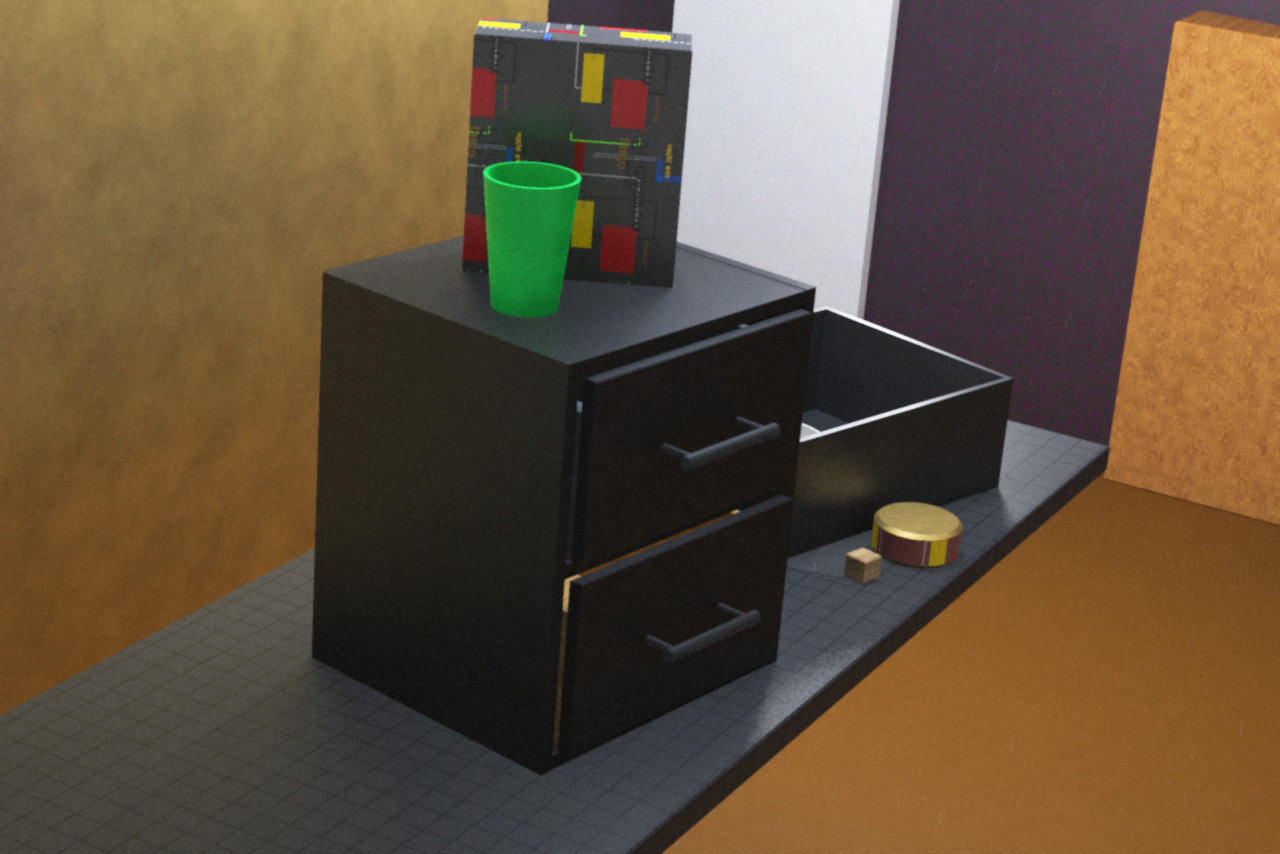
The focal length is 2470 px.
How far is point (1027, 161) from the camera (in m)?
4.82
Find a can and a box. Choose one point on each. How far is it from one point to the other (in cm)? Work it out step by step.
Can: pixel (916, 535), depth ≈ 233.6 cm
Box: pixel (589, 130), depth ≈ 194.3 cm
Gap in the image plane ≈ 45.1 cm
Depth gap = 233.6 − 194.3 = 39.3 cm
Straight-line distance = √(gap in the image plane² + depth gap²) = √(45.1² + 39.3²) = 59.8 cm
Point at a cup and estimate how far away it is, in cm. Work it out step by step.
Location: (528, 234)
Edge pixels: (532, 162), (532, 316)
Apparent span = 316 − 162 = 154 px
True span ≈ 12.2 cm
Depth = focal length × true span ÷ apparent span = 2470 × 12.2 ÷ 154 = 195.7 cm
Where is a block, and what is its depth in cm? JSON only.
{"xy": [862, 565], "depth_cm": 229.8}
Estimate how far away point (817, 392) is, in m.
2.71
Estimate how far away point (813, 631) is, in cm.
220.4
